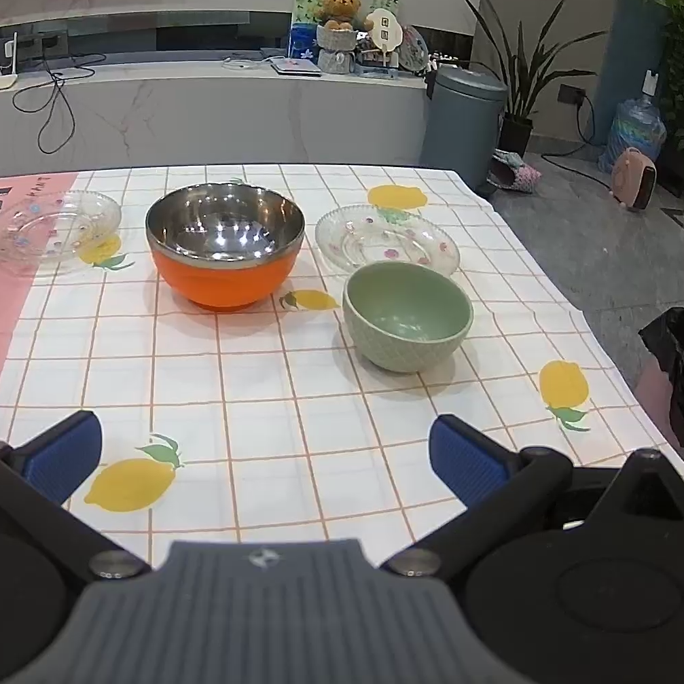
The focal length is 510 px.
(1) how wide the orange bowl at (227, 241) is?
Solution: 113 mm
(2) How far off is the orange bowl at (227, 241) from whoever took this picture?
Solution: 435 mm
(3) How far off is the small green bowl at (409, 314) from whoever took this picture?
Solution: 403 mm
